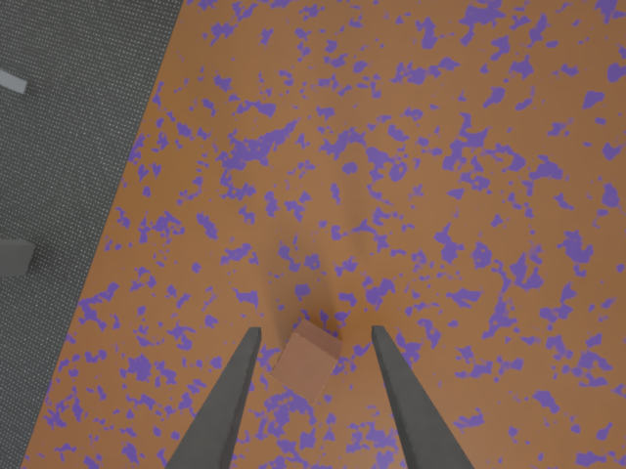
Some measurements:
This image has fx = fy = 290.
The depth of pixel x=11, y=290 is 49.8 in.
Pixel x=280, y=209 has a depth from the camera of 7.5 in.
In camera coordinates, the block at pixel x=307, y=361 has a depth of 6.1 in.
